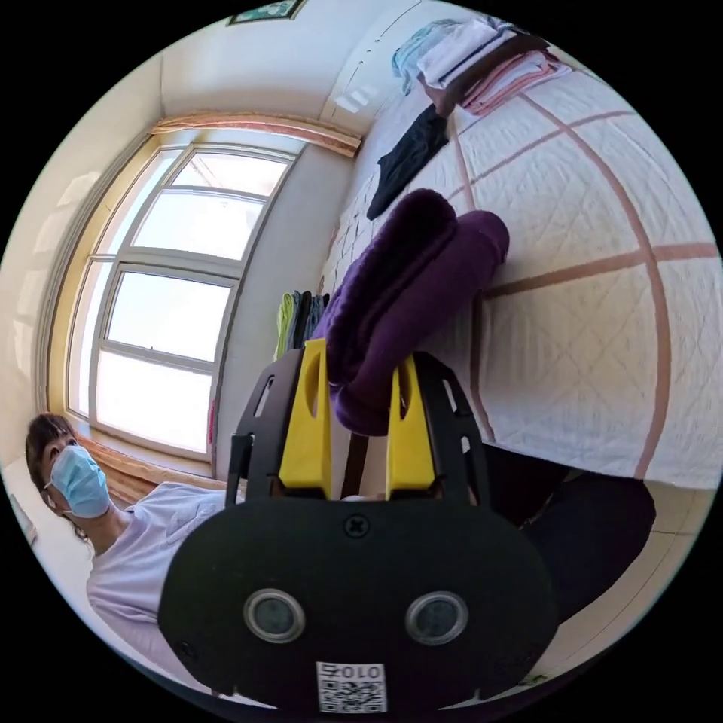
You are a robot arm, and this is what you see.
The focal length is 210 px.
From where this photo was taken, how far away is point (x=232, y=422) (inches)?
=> roughly 40.0in
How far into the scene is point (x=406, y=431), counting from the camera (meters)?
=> roughly 0.072m
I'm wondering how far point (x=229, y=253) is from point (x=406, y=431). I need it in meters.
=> roughly 1.555m
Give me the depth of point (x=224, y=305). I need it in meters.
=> roughly 1.142m
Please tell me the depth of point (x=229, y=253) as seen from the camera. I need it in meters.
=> roughly 1.110m
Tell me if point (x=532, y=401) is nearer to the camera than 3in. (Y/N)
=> N
